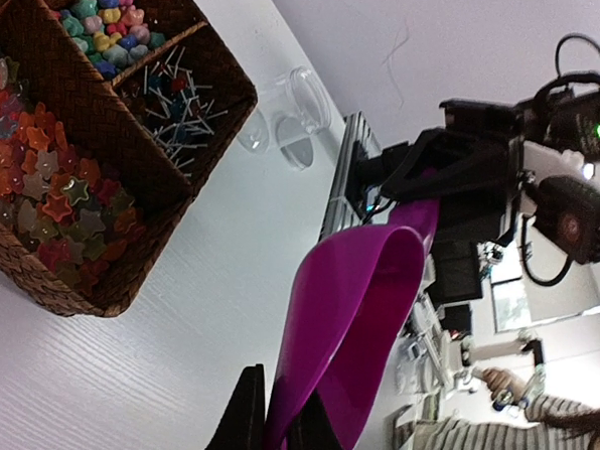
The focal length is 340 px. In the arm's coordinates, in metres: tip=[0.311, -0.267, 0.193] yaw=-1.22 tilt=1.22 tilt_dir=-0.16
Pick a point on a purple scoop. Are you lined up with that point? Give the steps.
Purple scoop: pixel (356, 285)
Spot straight below the gripper: (60, 359)
Offset right in the image ≈ 0.001 m
Offset up in the image ≈ 0.025 m
Image right, in the arm's axes = (cos(yaw), sin(yaw)) = (cos(-1.22), sin(-1.22)) = (0.344, -0.939)
Image up, in the arm's axes = (-sin(yaw), cos(yaw)) = (0.939, 0.344)
Move = offset right × image right + offset up × image up = 0.001 × (0.344, -0.939) + 0.025 × (0.939, 0.344) = (0.024, 0.008) m
New position = tip + move = (0.311, -0.267) + (0.024, 0.008) = (0.335, -0.259) m
Distance to move = √(0.024² + 0.008²) = 0.025 m
Lined up (within 0.02 m)? 0.025 ≥ 0.02, so no
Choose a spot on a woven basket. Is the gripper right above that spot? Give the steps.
Woven basket: pixel (14, 18)
Spot straight below the gripper: (60, 359)
Offset right in the image ≈ -0.128 m
Offset up in the image ≈ 0.188 m
Image right, in the arm's axes = (cos(yaw), sin(yaw)) = (cos(-1.22), sin(-1.22)) = (0.344, -0.939)
Image up, in the arm's axes = (-sin(yaw), cos(yaw)) = (0.939, 0.344)
Move = offset right × image right + offset up × image up = -0.128 × (0.344, -0.939) + 0.188 × (0.939, 0.344) = (0.133, 0.185) m
New position = tip + move = (0.311, -0.267) + (0.133, 0.185) = (0.444, -0.082) m
Distance to move = √(0.133² + 0.185²) = 0.228 m
Lined up (within 0.02 m)? 0.228 ≥ 0.02, so no
